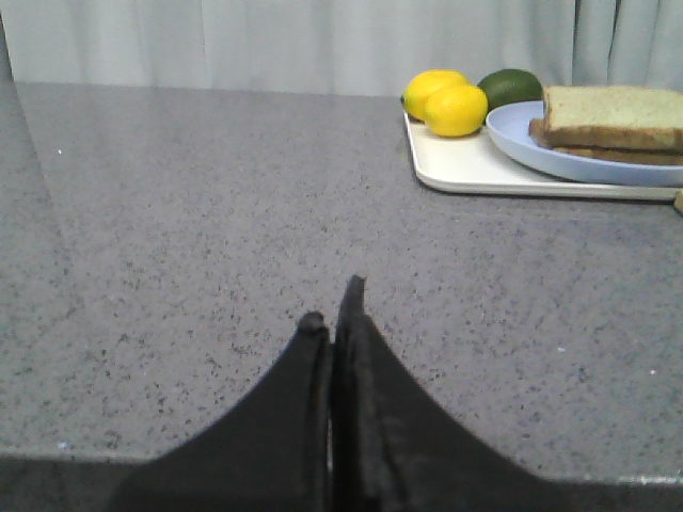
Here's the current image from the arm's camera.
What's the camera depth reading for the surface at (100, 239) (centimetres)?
37.2 centimeters

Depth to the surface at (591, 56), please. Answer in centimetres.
73.7 centimeters

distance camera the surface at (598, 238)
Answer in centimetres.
39.2 centimeters

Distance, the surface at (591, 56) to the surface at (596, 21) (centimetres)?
4.5 centimeters

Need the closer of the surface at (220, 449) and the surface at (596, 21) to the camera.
the surface at (220, 449)

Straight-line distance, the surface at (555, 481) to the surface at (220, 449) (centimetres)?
19.0 centimeters

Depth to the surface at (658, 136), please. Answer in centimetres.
45.9 centimeters

